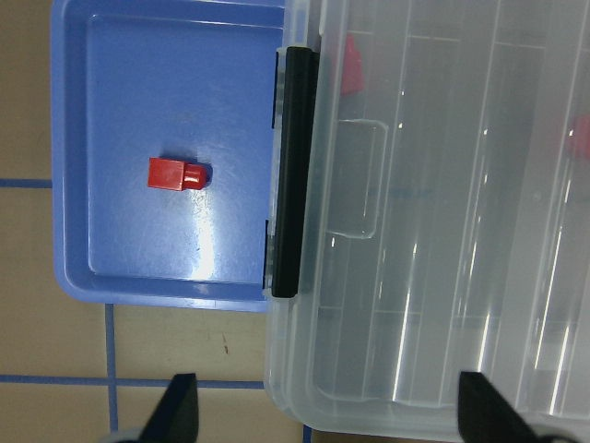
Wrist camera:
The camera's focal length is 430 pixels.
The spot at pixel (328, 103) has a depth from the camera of 302 millimetres.
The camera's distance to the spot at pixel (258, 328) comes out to 505 millimetres.
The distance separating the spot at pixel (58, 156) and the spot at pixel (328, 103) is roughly 310 millimetres.
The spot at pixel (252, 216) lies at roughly 486 millimetres from the camera.
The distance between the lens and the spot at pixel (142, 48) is 455 millimetres.
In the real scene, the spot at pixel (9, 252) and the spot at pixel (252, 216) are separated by 282 millimetres, point to point.
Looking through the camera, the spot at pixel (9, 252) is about 488 millimetres away.
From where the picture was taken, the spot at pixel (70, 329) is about 503 millimetres away.
